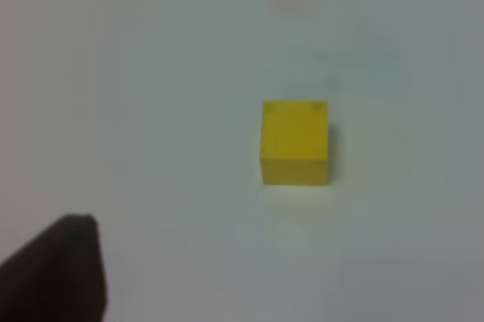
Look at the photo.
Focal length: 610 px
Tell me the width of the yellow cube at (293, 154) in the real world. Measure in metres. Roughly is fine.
~0.04 m
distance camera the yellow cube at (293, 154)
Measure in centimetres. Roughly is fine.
~35 cm
